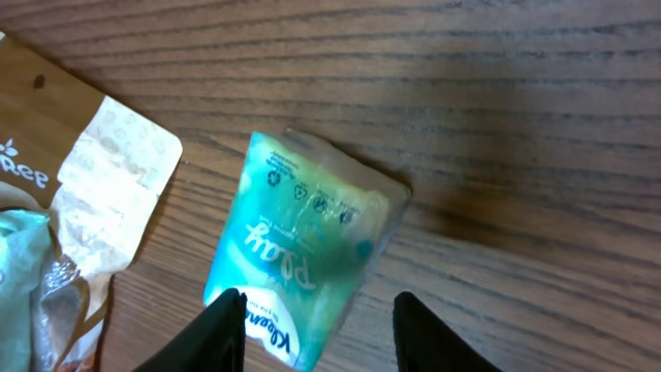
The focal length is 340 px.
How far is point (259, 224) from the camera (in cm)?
10.5
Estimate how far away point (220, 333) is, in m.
0.073
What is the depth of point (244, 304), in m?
0.097
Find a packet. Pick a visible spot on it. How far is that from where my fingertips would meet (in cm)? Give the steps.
Where the fingertips would meet: pixel (326, 307), depth ≈ 9.5 cm
Packet: pixel (317, 206), depth ≈ 9.7 cm
Ahead = object depth − fingertip depth = 9.7 − 9.5 = 0.2 cm
Right of the fingertips ≈ -0.3 cm
Down from the fingertips ≈ -2.9 cm
Straight-line distance = √(ahead² + right² + down²) = √(0.2² + (-0.3)² + (-2.9)²) = 2.9 cm
